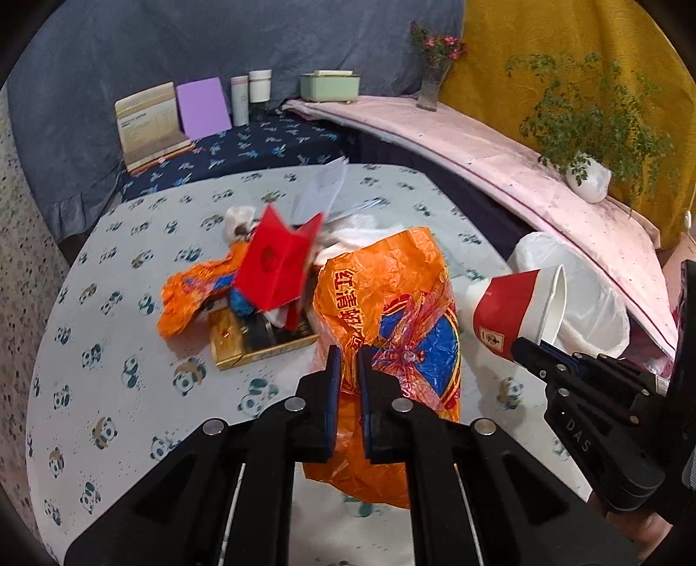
> Give a pixel on an orange plastic wrapper, and its distance along the optical axis in millimeters.
391,313, 137 mm
> Give an estimate of the distance between the red card @ 278,266 and the point at 270,102. [millimeters] Digits only.
930
> Who is nearer to the camera, the point at 154,125 or the point at 337,57?
point at 154,125
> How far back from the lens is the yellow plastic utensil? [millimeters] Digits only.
Not found.
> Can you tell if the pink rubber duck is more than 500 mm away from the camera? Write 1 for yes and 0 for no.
No pink rubber duck in view.
> Which has more distance from the camera: the point at 311,494 or the point at 201,358?
point at 201,358
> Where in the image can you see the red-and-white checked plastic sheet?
Not found.
> Point to the gold box.
244,344
